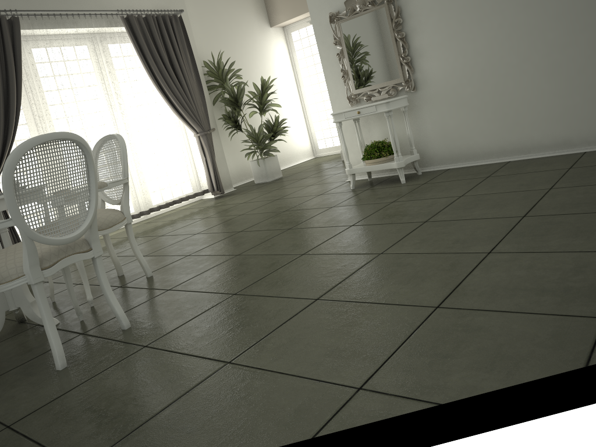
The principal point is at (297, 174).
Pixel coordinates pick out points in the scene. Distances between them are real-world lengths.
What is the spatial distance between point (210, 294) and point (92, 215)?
802 millimetres

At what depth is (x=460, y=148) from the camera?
16.4ft

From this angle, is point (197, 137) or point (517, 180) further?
point (197, 137)

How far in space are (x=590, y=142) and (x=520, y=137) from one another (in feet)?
1.82

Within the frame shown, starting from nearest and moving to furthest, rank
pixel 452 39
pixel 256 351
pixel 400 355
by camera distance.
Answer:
pixel 400 355, pixel 256 351, pixel 452 39

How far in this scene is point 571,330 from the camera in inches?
64.5

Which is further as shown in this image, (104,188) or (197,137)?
(197,137)

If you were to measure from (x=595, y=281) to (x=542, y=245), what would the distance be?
1.64 ft

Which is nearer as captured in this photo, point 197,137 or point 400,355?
point 400,355

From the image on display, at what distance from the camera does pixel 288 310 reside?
2.40 meters

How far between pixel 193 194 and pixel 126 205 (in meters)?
3.44

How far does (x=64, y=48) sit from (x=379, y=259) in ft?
15.9

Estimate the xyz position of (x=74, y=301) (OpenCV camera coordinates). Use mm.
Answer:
(-1299, 738, 2990)

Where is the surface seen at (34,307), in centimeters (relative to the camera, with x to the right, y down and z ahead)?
(-159, 80, 309)

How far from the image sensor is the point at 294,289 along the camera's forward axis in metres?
2.66

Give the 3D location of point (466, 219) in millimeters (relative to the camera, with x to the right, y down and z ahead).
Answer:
(1042, 273, 3176)

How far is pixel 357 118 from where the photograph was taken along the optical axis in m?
5.03

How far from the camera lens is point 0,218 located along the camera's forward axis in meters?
3.04

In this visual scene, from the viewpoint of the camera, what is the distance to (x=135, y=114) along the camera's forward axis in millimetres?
6619

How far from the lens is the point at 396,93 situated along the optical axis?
5.27m

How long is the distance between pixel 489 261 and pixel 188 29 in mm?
6169

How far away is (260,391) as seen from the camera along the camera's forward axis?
1733mm

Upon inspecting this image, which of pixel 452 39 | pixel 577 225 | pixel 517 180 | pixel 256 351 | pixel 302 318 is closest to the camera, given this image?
pixel 256 351
